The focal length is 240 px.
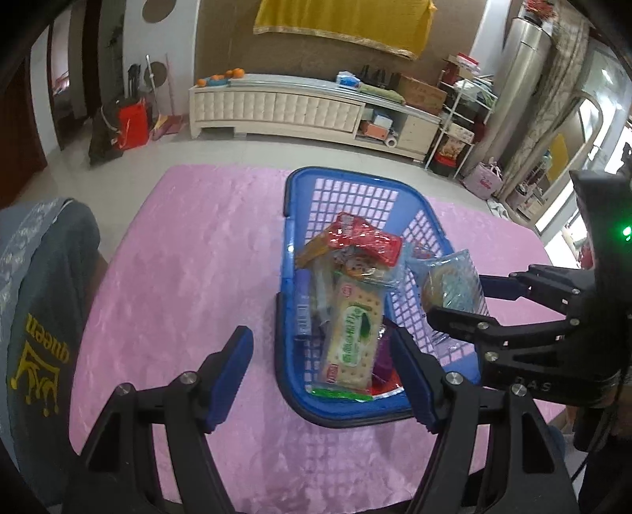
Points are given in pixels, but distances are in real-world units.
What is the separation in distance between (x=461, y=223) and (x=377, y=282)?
387mm

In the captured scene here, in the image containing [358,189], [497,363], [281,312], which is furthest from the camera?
[358,189]

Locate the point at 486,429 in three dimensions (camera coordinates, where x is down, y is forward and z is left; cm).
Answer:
(24.1, 22.8, -24.4)

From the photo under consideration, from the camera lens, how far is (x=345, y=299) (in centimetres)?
25.0

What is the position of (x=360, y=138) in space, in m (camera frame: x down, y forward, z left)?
(-0.880, 1.511, -0.286)

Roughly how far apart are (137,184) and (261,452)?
1.42 meters

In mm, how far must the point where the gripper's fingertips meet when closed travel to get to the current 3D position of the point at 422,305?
84

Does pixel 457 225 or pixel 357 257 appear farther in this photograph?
pixel 457 225

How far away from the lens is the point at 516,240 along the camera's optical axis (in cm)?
54.2

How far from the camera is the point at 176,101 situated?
1.33m

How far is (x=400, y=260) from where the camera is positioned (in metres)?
0.28

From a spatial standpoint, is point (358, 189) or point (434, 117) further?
point (434, 117)

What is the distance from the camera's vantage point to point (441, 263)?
173mm

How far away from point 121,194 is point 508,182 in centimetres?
281.1

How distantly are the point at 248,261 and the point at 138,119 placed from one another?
172.5cm

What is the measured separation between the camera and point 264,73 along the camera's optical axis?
1333 millimetres

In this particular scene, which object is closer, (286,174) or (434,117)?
(286,174)

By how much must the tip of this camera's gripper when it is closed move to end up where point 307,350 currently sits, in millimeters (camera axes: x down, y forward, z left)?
(65, 140, 15)

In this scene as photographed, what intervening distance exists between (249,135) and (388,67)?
1157mm

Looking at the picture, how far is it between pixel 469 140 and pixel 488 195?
491mm

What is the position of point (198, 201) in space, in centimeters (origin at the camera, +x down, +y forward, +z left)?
(-11.3, 38.3, 21.7)

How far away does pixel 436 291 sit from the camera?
0.16 meters

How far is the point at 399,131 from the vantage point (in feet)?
4.82

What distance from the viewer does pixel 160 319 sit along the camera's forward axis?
251 millimetres

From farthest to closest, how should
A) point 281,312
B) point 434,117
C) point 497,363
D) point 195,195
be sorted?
1. point 434,117
2. point 195,195
3. point 281,312
4. point 497,363

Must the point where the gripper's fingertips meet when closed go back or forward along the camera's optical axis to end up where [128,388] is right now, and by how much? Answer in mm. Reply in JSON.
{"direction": "back", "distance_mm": 71}

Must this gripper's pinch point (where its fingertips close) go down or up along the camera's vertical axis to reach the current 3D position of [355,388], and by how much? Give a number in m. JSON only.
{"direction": "down", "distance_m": 0.085}
